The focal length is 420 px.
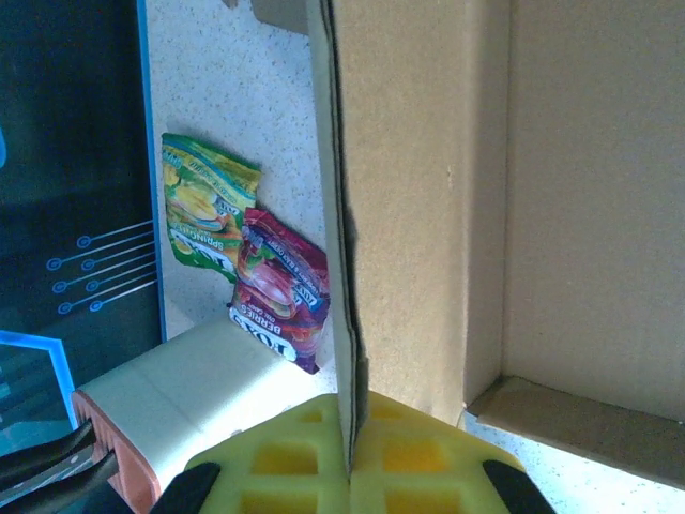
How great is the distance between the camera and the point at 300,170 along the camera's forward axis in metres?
0.394

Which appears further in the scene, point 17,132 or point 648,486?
point 17,132

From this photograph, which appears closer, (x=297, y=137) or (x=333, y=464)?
(x=333, y=464)

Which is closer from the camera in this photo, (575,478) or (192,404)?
(575,478)

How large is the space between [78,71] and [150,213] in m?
0.207

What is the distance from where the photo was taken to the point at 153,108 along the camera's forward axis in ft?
1.597

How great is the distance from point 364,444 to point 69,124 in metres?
0.527

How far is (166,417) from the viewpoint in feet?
1.252

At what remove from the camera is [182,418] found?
38.6 cm

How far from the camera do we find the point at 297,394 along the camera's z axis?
0.536 m

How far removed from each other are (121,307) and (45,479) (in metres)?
0.312

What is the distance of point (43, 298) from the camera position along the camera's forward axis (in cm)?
52.9

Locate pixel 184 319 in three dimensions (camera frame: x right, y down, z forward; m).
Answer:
(-0.244, 0.089, 0.639)

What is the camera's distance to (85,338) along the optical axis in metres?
0.610

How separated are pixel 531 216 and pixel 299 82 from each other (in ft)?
0.724

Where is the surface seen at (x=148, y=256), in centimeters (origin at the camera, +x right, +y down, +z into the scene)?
(-29.7, -0.7, 63.3)

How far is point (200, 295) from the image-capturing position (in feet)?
1.914
